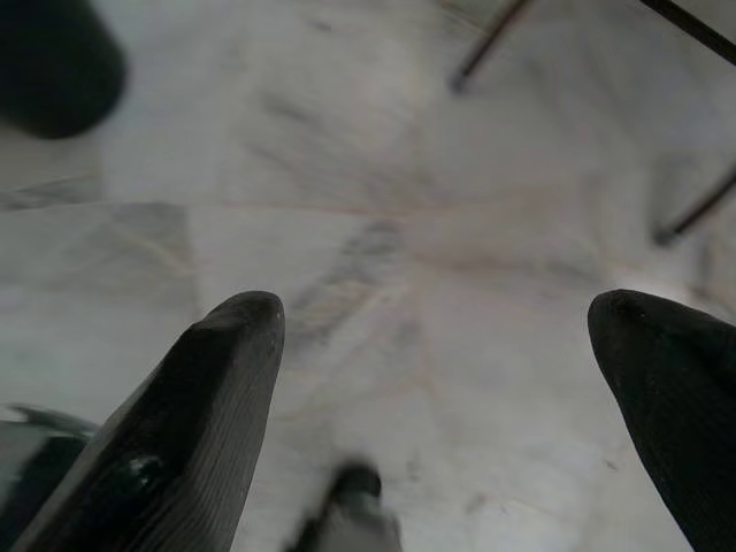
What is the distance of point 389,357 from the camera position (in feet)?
2.191

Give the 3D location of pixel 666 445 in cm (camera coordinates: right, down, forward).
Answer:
(4.8, 2.8, 7.5)

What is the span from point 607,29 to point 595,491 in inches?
31.02

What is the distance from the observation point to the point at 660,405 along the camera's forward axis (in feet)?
0.246

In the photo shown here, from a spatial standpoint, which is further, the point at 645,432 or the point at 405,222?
the point at 405,222

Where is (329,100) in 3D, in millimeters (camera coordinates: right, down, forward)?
(-65, -297, 793)

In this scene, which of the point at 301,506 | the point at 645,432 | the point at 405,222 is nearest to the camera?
the point at 645,432

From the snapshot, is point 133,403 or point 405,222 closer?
point 133,403

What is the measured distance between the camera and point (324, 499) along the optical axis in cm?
62.7

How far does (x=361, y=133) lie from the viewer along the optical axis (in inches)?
30.79

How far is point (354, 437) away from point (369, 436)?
2.1cm

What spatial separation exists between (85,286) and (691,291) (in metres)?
0.984

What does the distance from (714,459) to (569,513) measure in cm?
67.5

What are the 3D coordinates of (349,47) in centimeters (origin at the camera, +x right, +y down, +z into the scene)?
(-3.2, -39.7, 81.2)

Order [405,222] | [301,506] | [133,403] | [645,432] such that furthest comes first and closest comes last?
[405,222] → [301,506] → [645,432] → [133,403]

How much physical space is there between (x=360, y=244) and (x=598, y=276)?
394 millimetres

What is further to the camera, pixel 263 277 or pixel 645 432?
pixel 263 277

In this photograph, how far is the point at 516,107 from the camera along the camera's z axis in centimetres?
81.8

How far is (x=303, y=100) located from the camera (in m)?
0.792

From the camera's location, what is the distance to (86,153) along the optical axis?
31.59 inches

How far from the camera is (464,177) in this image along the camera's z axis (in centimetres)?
77.9

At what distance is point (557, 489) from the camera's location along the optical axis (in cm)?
63.2

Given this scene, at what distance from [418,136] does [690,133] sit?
492 mm
